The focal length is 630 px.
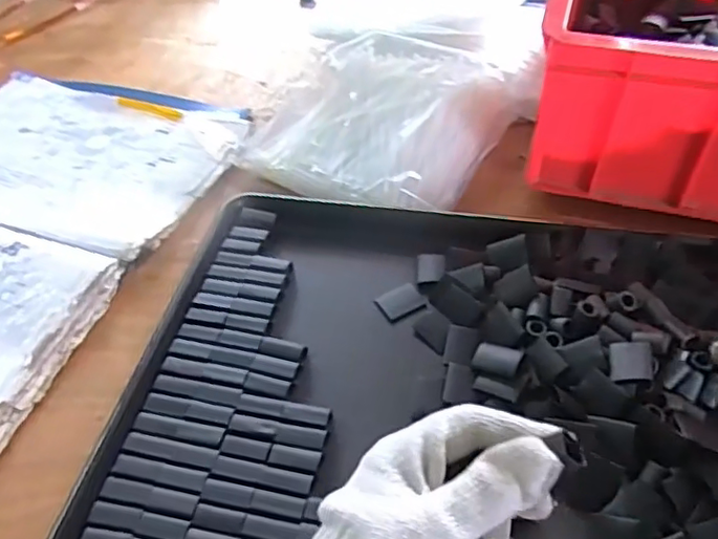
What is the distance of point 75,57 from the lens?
79.6 cm

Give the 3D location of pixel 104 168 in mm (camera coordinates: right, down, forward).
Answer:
(-253, -100, 627)

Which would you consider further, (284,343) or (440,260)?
(440,260)

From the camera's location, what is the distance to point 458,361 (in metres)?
0.445

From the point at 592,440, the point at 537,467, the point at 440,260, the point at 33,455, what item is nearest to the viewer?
the point at 537,467

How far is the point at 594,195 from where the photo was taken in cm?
53.4

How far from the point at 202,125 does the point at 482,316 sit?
36.6 centimetres

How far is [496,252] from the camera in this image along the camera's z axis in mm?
503

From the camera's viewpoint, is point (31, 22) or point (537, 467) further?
point (31, 22)

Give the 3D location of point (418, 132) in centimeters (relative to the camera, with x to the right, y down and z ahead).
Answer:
(5.4, -12.3, 56.7)

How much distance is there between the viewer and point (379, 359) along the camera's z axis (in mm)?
460

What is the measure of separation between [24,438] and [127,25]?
628mm

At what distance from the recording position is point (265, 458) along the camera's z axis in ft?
1.302

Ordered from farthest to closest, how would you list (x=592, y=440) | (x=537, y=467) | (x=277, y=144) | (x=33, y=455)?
(x=277, y=144) → (x=33, y=455) → (x=592, y=440) → (x=537, y=467)

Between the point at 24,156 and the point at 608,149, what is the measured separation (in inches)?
22.03

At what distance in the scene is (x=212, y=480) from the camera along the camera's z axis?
391 millimetres

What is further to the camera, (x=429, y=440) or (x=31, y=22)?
(x=31, y=22)

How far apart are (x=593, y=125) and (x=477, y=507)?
0.333 meters

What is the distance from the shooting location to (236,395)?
1.406 feet

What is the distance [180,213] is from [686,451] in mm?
439

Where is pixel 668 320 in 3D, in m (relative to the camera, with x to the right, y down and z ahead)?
(0.213, 0.035, 0.435)

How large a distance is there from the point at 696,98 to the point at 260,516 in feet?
1.335

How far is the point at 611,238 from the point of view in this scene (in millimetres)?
503
